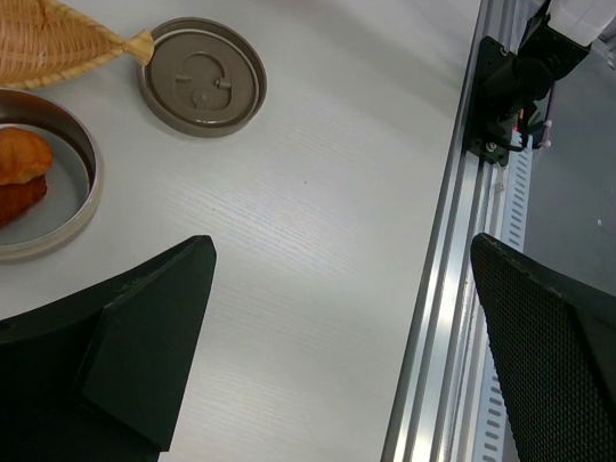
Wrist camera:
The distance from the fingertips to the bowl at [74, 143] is 0.28 m.
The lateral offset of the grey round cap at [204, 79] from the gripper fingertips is 0.13 m to the left.
